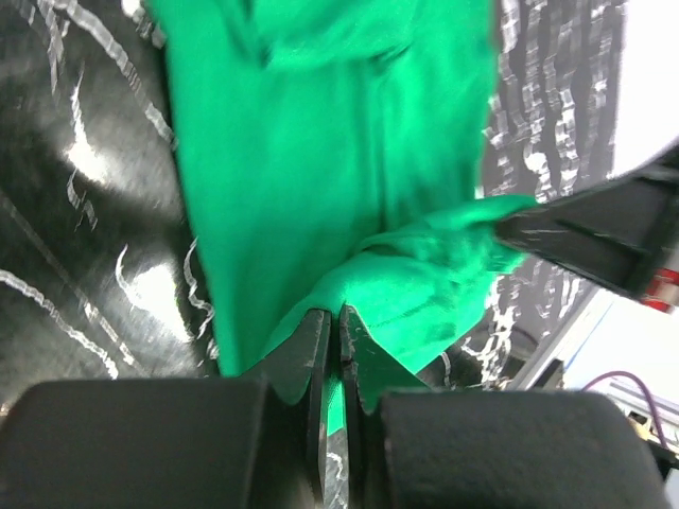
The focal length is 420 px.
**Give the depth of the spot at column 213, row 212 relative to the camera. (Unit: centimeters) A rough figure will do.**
Maybe 18cm.

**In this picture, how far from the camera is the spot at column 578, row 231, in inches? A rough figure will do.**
Estimated at 9in.

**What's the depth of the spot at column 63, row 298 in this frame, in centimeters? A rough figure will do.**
Roughly 15cm.

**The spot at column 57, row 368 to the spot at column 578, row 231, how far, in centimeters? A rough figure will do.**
Close to 25cm.

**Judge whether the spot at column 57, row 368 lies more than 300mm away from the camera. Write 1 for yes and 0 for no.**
0

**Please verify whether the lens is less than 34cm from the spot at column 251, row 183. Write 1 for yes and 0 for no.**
1

